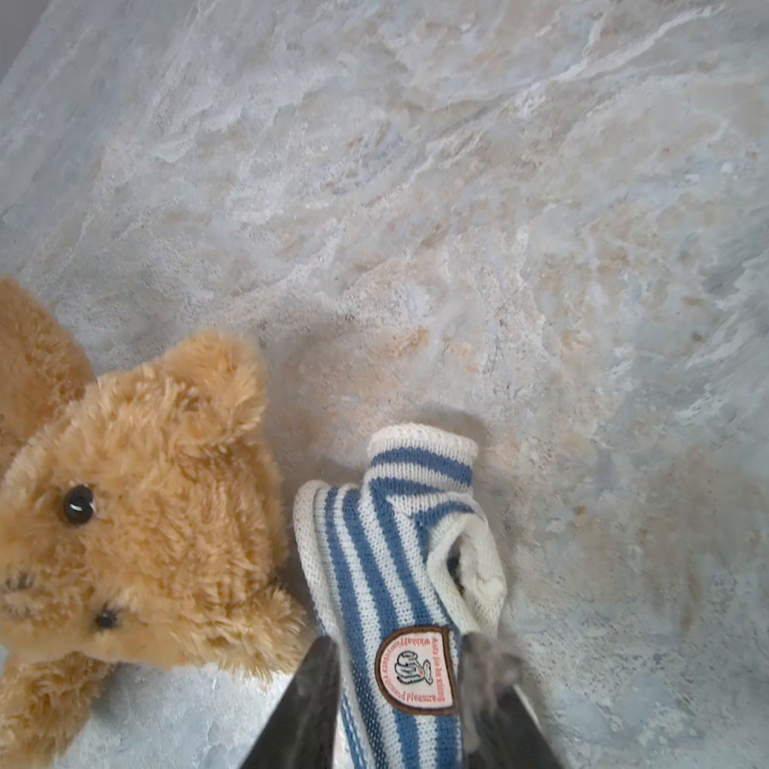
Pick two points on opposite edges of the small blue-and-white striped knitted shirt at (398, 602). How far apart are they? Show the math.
Physical size ≈ 8.4 cm
Edges: (319, 619), (504, 580)
Apparent size = √((504 − 319)² + (619 − 580)²) = 189 px
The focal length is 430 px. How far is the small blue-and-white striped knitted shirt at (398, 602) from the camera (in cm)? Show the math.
Depth = focal length × physical size / apparent size = 430 × 8.4 / 189 = 19.1 cm
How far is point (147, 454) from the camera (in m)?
0.161
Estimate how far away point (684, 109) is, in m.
0.234
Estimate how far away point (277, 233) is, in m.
0.295
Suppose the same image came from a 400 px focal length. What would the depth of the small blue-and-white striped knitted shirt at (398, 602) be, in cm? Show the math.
Depth = focal length × physical size / apparent size = 400 × 8.4 / 189 = 17.8 cm
